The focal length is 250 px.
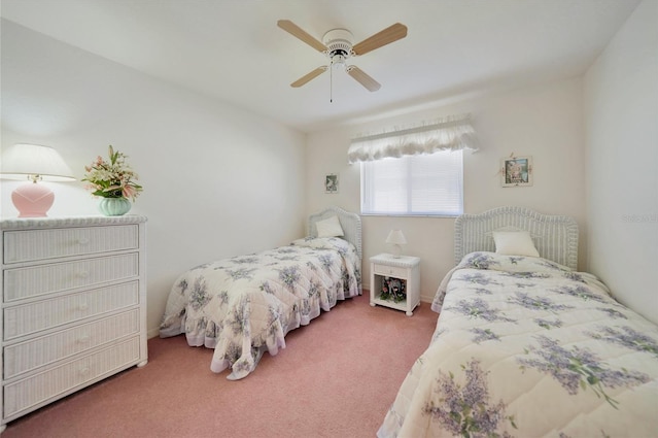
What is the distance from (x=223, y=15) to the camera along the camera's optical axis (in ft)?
5.36

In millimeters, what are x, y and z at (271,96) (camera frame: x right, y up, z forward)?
(-667, 1417, 2835)

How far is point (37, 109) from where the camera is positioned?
180 centimetres

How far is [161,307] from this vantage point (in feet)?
8.07

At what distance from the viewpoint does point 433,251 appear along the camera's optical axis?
317cm

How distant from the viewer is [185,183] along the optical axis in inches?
105

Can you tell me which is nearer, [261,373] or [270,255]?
[261,373]

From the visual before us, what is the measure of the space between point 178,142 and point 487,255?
3.39 meters

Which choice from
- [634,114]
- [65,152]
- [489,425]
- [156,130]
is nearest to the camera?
[489,425]

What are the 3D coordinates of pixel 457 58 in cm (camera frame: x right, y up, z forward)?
(110, 138, 210)

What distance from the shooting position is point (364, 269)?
372 centimetres

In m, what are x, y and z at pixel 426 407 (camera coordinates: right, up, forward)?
(0.41, -0.79, 1.03)

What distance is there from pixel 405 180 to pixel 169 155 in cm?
283

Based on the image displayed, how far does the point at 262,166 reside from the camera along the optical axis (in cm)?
352

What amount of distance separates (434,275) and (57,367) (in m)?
3.48

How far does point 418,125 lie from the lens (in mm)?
3133

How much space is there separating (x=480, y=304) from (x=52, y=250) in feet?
8.95

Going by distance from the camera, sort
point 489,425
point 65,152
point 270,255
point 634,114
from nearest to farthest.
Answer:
point 489,425
point 634,114
point 65,152
point 270,255

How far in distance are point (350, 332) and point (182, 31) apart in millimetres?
2892

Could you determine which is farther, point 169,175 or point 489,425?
point 169,175

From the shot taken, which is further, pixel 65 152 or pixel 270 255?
pixel 270 255

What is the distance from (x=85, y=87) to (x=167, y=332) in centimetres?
226

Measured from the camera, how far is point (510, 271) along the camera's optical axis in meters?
2.26
